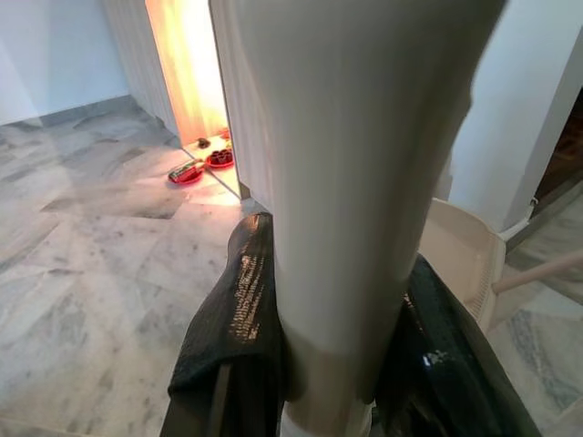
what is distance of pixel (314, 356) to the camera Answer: 63 mm
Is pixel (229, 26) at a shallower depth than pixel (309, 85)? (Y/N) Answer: N
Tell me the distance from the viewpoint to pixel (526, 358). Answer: 906 mm
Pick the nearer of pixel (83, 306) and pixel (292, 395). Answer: pixel (292, 395)
